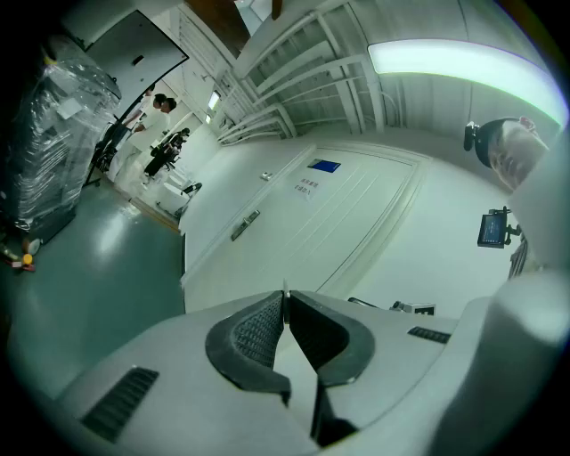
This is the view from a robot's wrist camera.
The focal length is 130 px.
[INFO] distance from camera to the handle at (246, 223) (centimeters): 112
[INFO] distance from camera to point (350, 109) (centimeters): 89
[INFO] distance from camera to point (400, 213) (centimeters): 55
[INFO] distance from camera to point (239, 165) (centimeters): 226
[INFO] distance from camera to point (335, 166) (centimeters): 97
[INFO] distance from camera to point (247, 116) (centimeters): 257
